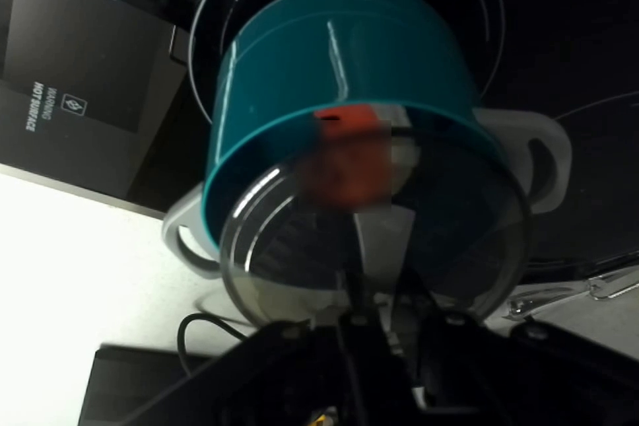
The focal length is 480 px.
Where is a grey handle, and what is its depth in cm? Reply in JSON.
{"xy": [183, 215], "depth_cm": 18.0}
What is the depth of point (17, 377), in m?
0.578
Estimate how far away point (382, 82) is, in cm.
14.0
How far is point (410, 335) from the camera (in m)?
0.140
